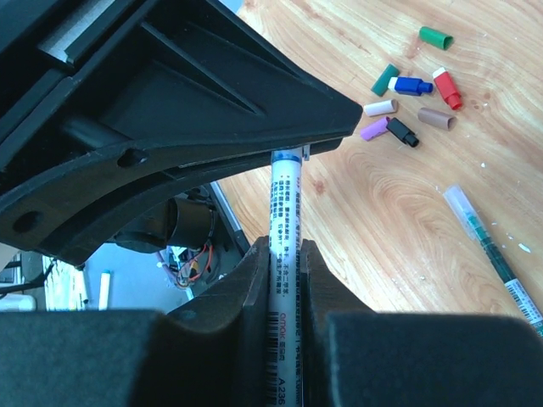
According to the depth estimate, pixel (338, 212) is 14.3 inches from the camera.
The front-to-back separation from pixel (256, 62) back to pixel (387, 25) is 9.1 inches.
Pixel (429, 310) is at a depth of 11.1 inches.
